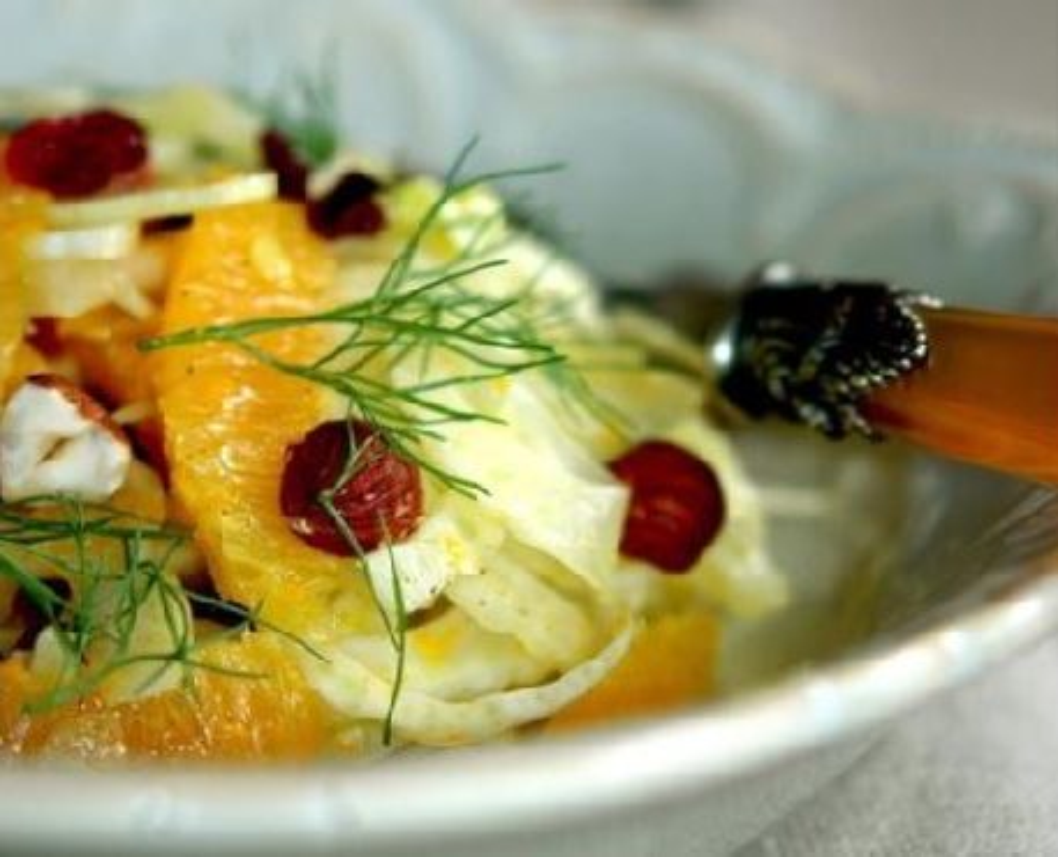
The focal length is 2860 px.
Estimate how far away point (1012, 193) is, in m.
0.374
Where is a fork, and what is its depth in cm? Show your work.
Pixel: (878, 364)
Edges: (610, 295), (1054, 411)
Size in pixels = √((1054 − 610)² + (411 − 295)²) = 459 px
True size ≈ 5.1 cm
Distance = focal length × true size / size in pixels = 2860 × 5.1 / 459 = 31.8 cm
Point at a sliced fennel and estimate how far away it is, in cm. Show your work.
Pixel: (165, 202)
Edges: (49, 218), (276, 184)
Size in pixels = √((276 − 49)² + (218 − 184)²) = 230 px
True size ≈ 2.5 cm
Distance = focal length × true size / size in pixels = 2860 × 2.5 / 230 = 31.1 cm
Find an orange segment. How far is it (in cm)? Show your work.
Pixel: (248, 408)
Edges: (234, 209), (276, 621)
Size in pixels = √((276 − 234)² + (621 − 209)²) = 414 px
True size ≈ 4.2 cm
Distance = focal length × true size / size in pixels = 2860 × 4.2 / 414 = 29.0 cm
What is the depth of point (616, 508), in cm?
31.0
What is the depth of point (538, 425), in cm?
31.5
